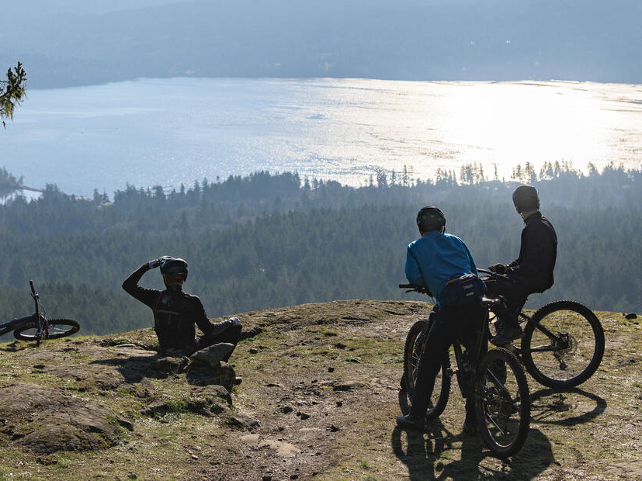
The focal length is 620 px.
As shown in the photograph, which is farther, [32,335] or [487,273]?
[32,335]

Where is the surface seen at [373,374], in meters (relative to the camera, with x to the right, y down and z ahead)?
(0.86, 2.18, 10.14)

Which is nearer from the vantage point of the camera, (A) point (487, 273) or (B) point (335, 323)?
(A) point (487, 273)

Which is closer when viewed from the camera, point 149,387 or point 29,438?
point 29,438

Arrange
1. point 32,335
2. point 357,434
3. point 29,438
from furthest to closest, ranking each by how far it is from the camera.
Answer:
point 32,335 > point 357,434 > point 29,438

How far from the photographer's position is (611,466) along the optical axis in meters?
6.17

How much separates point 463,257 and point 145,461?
13.7ft

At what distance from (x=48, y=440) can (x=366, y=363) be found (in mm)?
5776

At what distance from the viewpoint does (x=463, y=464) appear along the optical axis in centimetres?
648

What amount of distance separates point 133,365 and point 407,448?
14.1 ft

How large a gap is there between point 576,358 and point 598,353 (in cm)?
35

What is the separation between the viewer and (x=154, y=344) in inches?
451

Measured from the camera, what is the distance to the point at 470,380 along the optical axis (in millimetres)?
7058

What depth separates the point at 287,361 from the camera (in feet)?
36.3

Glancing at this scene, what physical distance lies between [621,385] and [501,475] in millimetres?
3494

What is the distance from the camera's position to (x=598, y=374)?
361 inches

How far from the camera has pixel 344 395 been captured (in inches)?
358

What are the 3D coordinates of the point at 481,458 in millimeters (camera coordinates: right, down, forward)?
(1698, 2312, 6608)

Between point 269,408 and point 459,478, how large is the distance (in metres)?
3.32

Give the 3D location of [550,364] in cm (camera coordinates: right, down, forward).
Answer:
(339, 183, 925)

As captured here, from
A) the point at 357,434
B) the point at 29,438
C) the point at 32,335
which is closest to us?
the point at 29,438

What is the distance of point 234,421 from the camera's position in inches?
308

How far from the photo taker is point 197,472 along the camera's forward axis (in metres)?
6.21
